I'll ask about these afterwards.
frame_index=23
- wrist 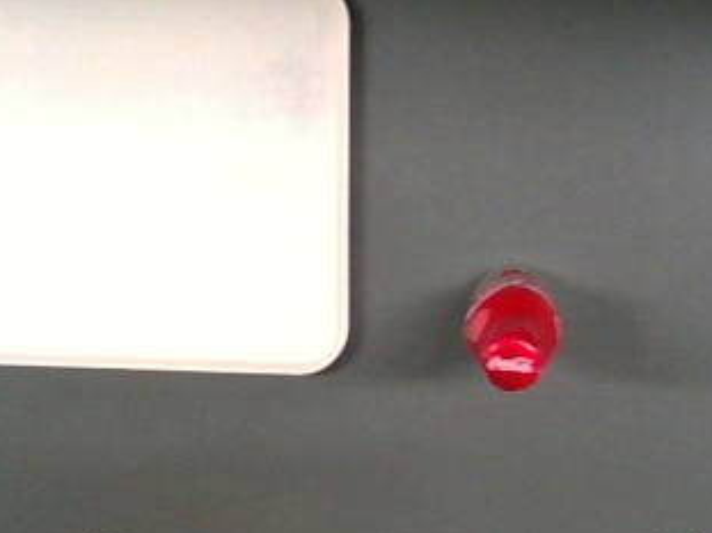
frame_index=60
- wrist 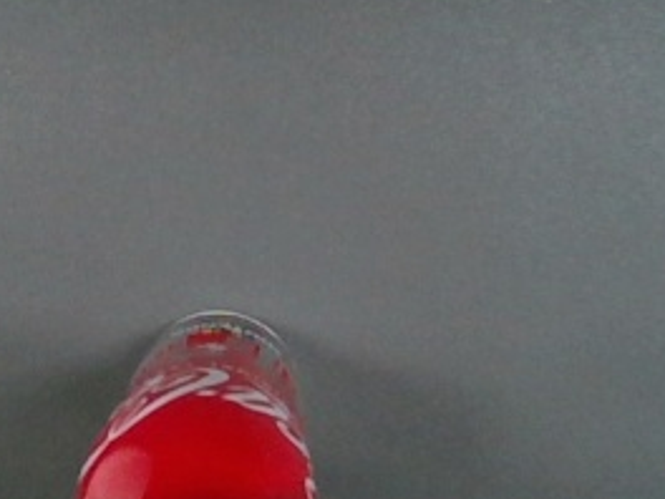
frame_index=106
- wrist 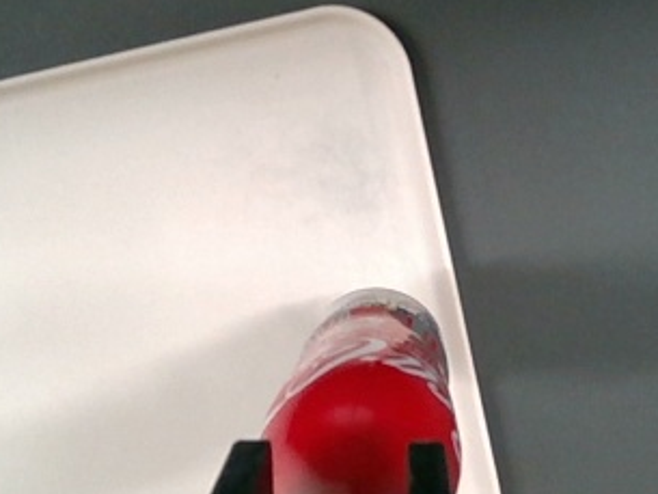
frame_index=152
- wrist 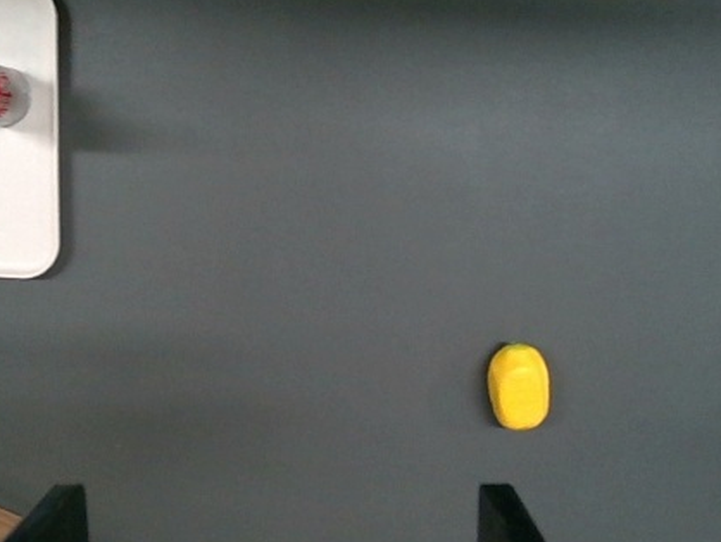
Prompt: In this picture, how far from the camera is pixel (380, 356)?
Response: 62.8cm

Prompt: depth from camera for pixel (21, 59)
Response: 57.0cm

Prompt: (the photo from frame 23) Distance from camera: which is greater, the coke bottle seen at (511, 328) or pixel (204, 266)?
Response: pixel (204, 266)

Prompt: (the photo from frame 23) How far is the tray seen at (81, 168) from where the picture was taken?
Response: 62.0cm

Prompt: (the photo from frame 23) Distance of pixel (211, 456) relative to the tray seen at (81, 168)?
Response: 21.8cm

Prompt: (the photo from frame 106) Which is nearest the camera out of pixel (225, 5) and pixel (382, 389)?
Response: pixel (382, 389)

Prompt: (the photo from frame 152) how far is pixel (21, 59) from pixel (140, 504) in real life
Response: 43.4cm

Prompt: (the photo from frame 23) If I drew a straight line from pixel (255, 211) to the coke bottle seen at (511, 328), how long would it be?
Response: 23.8cm

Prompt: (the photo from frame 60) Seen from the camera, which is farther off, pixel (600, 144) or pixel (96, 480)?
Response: pixel (600, 144)

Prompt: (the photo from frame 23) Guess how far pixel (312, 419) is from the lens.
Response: 61.7cm

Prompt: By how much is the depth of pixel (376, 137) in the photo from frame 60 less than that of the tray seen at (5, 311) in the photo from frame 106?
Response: 9.2cm

